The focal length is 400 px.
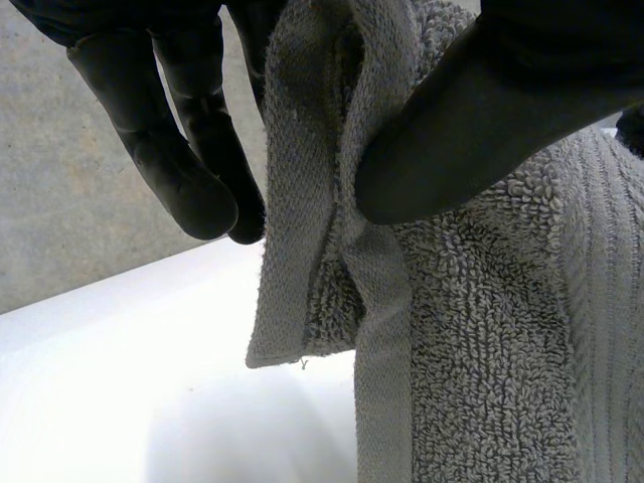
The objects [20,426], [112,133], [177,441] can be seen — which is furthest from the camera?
[112,133]

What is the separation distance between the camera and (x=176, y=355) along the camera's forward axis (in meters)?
0.36

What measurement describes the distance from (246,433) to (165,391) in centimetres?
9.3

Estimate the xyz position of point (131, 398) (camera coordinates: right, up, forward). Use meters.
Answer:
(-0.153, -0.123, 0.312)

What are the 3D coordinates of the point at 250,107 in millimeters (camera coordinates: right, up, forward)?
(-119, 226, 646)

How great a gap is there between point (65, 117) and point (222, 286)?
1.106ft

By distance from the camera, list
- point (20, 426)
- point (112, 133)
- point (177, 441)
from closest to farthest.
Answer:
point (177, 441), point (20, 426), point (112, 133)

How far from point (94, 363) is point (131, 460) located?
6.16 inches

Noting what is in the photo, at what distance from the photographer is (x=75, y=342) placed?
427mm

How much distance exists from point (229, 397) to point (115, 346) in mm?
178

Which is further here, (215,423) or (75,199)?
(75,199)

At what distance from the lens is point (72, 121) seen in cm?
55.2

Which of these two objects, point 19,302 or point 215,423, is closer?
point 215,423

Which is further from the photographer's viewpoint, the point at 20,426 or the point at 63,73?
the point at 63,73

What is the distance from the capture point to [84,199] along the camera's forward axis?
58.2 cm

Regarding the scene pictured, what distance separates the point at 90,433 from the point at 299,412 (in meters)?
0.16

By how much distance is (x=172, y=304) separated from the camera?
1.521 feet

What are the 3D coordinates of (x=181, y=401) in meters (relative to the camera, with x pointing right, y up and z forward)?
(-0.106, -0.118, 0.296)

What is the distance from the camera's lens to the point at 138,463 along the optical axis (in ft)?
0.82

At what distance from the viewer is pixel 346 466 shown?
220mm

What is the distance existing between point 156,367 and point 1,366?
20.9cm

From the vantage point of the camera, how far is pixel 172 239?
0.65m

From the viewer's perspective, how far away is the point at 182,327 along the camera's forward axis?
0.40 meters
